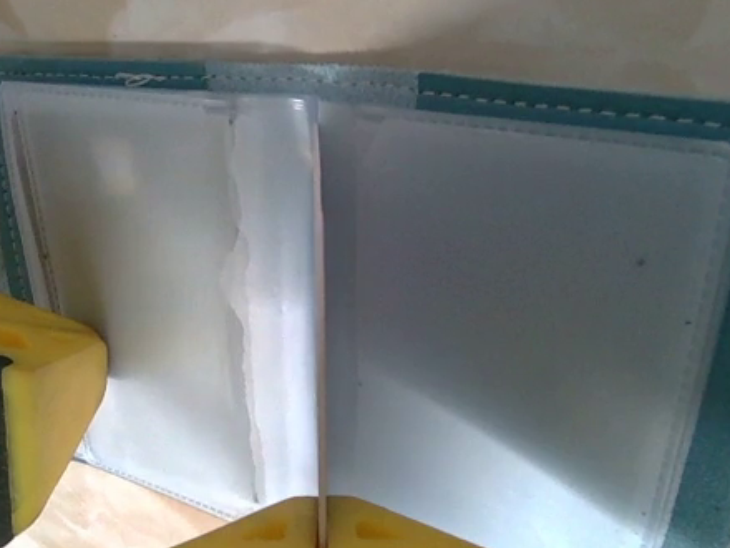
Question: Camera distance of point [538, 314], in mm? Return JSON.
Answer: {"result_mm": 110}

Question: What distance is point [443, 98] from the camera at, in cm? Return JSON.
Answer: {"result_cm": 10.5}

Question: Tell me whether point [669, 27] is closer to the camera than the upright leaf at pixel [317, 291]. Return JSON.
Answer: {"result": true}

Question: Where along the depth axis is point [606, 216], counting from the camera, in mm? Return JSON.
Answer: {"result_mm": 102}

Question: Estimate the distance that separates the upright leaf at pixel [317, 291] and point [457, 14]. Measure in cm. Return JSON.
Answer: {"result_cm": 5.2}

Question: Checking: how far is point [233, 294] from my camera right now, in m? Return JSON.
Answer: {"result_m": 0.124}

